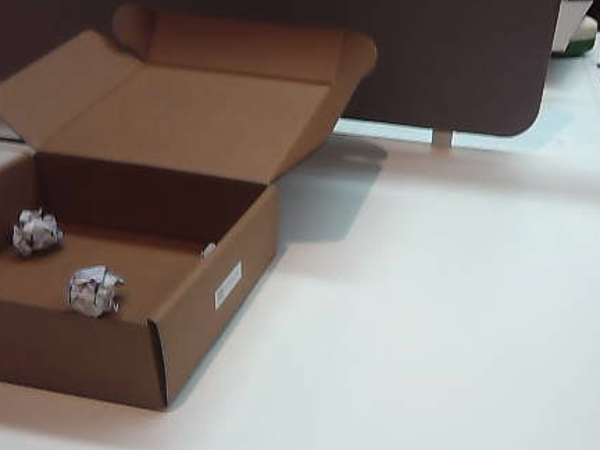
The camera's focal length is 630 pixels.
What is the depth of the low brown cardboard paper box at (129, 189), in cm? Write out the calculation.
Actual size ≈ 22.8 cm
Edge pixels: (21, 133), (269, 263)
Size in pixels = √((269 − 21)² + (263 − 133)²) = 280 px
Depth = focal length × actual size ÷ size in pixels = 630 × 22.8 ÷ 280 = 51.3 cm
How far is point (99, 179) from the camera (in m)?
0.50
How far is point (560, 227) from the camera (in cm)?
58.9
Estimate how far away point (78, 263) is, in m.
0.48
